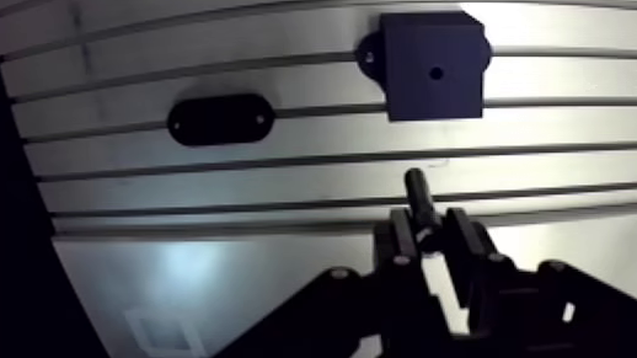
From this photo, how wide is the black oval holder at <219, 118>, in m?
0.046 m, roughly.
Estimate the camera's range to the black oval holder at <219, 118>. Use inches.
About 16.5 in from the camera.
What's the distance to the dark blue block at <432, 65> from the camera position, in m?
It's roughly 0.337 m from the lens.
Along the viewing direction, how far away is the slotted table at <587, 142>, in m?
Roughly 0.436 m from the viewpoint.
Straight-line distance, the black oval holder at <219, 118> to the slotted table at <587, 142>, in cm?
~36.3 cm
